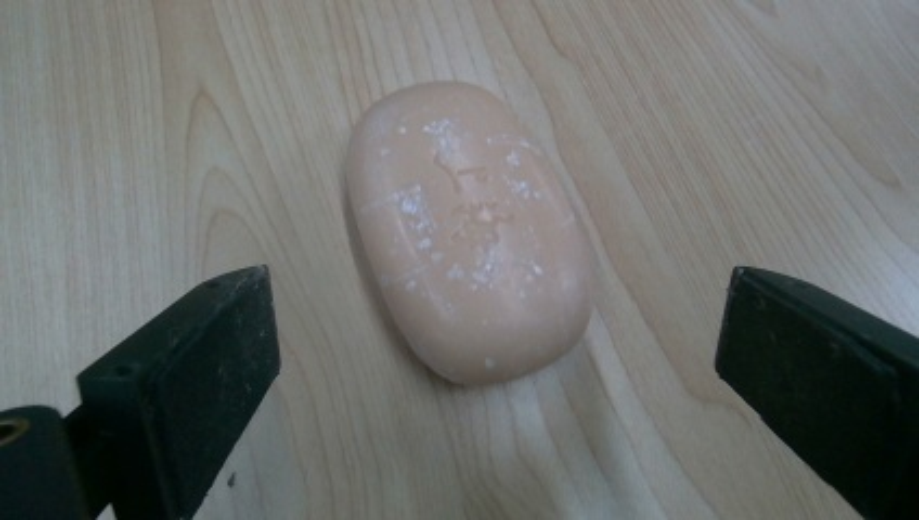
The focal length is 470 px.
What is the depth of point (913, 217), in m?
0.164
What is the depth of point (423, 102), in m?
0.135
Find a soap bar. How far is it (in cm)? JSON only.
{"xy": [473, 239], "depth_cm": 11.9}
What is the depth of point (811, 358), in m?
0.071
